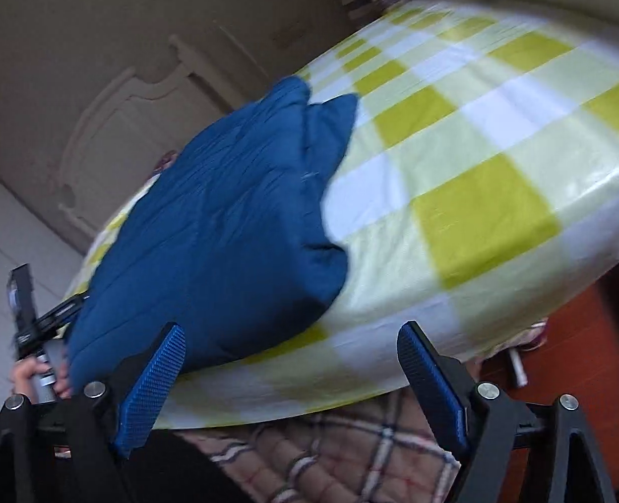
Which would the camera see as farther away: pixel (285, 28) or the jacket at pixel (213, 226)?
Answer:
pixel (285, 28)
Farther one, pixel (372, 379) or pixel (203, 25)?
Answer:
pixel (203, 25)
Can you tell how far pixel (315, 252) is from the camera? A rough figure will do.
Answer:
about 5 inches
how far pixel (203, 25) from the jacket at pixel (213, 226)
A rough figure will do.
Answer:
about 53 inches
